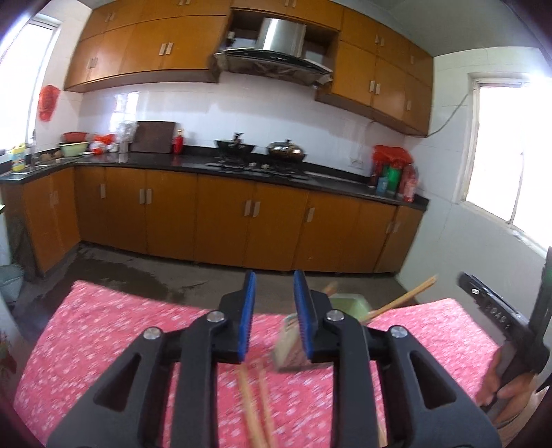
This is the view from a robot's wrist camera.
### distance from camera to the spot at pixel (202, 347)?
62 millimetres

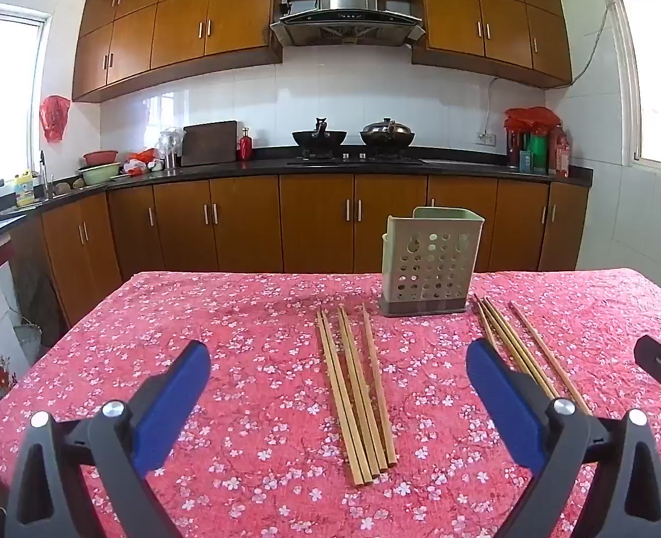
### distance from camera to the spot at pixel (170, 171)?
1726 millimetres

